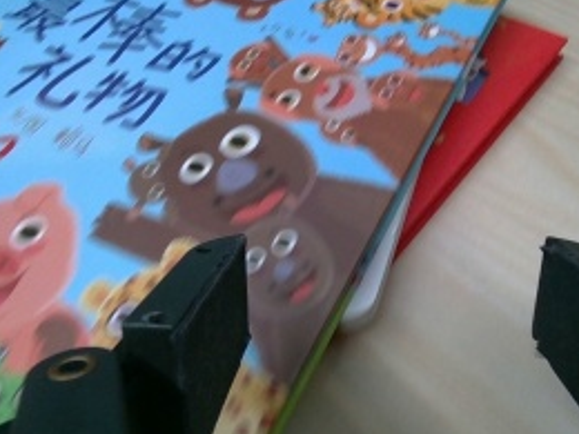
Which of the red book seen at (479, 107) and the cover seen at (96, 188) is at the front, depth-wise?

The cover is nearer the lens.

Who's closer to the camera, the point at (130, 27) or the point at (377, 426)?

The point at (377, 426) is in front.

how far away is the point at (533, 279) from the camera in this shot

I'd estimate 5.8 inches.

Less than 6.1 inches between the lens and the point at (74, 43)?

No

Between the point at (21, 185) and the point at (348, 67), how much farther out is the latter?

Looks like 1.0 inches.

